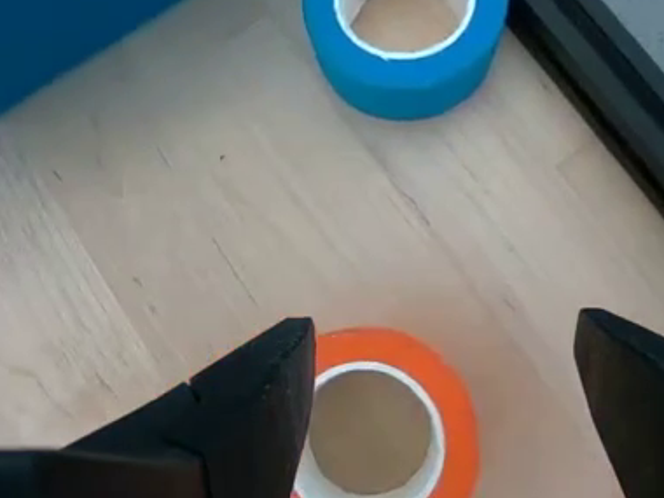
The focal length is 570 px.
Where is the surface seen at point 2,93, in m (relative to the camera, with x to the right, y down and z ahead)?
(-0.106, -0.051, 0.193)

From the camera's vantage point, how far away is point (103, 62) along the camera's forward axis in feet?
0.668

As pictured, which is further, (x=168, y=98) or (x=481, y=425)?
(x=168, y=98)

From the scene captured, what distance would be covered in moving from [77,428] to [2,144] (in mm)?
99

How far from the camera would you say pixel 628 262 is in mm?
169

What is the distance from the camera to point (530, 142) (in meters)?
0.180

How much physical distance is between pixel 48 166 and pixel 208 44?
6.8 cm

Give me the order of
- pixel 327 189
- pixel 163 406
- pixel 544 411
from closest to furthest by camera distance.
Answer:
pixel 163 406
pixel 544 411
pixel 327 189

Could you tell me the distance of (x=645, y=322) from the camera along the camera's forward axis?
166 mm

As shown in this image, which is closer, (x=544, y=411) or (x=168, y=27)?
(x=544, y=411)

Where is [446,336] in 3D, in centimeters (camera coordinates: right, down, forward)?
(3.6, 2.7, 17.4)

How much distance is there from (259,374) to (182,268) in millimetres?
117

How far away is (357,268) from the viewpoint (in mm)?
181

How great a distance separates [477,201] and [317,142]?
0.185 ft

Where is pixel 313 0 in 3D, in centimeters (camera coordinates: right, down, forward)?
(-0.5, -7.5, 16.9)

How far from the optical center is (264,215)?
0.188 metres

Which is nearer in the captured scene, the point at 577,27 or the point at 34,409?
the point at 577,27

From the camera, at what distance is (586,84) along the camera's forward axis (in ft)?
0.546

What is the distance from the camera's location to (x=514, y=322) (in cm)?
17.1

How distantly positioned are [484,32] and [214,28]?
9.5 cm

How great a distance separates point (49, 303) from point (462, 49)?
0.497ft

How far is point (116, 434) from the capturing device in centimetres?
6.4

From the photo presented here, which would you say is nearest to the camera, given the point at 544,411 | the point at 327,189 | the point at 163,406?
the point at 163,406
